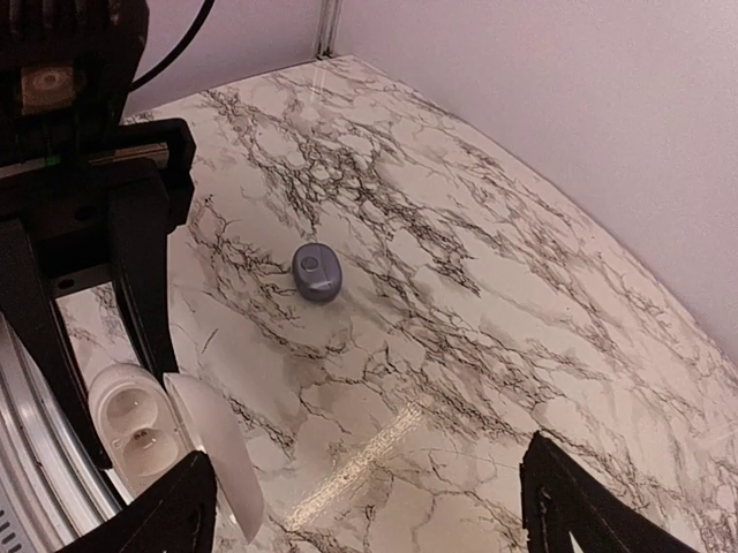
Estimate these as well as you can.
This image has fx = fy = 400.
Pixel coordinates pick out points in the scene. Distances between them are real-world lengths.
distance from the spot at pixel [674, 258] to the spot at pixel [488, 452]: 19.1 in.
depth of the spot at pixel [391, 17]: 26.7 in.
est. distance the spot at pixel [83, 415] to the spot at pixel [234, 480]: 1.9 in.
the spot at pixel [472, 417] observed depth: 13.8 in.
